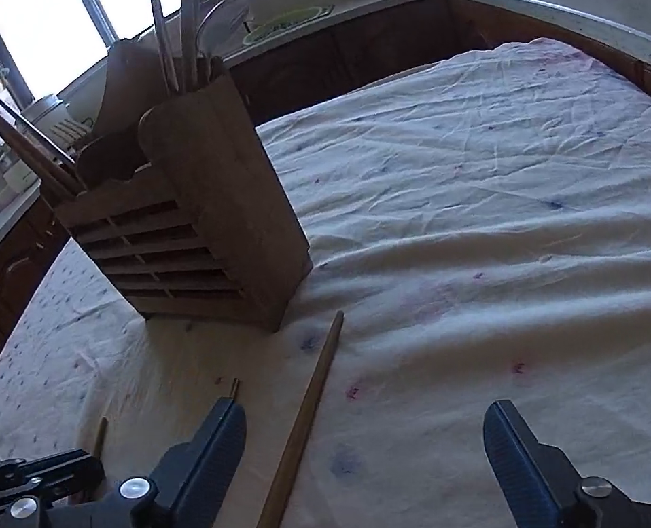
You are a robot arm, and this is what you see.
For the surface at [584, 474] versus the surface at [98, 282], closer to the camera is the surface at [584, 474].
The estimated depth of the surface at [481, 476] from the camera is 13.0 cm.
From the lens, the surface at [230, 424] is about 10.3 cm away.
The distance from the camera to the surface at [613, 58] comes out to 33.2 cm.
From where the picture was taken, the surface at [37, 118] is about 146.0 cm away.
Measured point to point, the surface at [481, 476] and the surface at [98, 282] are 40.9 cm apart.
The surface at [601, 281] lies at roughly 16.6 cm from the camera.
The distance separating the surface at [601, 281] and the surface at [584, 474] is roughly 9.4 cm.
